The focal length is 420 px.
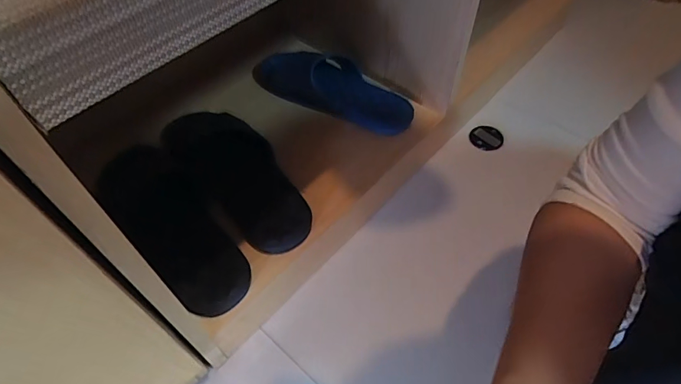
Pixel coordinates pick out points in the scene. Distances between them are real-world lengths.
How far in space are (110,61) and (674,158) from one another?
0.31m

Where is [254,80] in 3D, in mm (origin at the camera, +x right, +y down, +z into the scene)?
(-146, -188, 702)

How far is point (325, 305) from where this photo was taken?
581 mm

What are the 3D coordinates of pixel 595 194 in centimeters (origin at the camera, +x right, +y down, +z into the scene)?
(18.1, 0.1, 29.6)

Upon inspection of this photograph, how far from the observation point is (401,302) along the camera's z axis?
1.951 ft

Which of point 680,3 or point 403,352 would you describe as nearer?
point 403,352

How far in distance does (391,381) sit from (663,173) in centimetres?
39.4

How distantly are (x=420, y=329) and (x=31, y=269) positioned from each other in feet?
1.52

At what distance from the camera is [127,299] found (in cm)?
30.7

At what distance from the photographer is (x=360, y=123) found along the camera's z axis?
2.178 feet

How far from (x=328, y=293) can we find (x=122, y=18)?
0.46m

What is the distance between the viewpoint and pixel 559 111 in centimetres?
110.7

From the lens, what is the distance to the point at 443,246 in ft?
2.11

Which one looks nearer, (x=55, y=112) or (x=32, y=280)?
(x=55, y=112)

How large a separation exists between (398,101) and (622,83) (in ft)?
2.74

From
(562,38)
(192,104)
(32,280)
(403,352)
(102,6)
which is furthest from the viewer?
(562,38)

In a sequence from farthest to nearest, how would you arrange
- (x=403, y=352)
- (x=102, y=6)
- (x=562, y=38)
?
(x=562, y=38), (x=403, y=352), (x=102, y=6)

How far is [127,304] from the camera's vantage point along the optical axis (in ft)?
1.02

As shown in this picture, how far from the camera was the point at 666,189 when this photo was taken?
0.25m

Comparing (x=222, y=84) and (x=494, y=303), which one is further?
(x=222, y=84)

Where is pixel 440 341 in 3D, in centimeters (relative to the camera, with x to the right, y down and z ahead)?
(13.5, 20.1, 56.2)

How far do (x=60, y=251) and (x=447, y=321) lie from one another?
1.570 ft

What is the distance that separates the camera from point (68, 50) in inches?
7.60
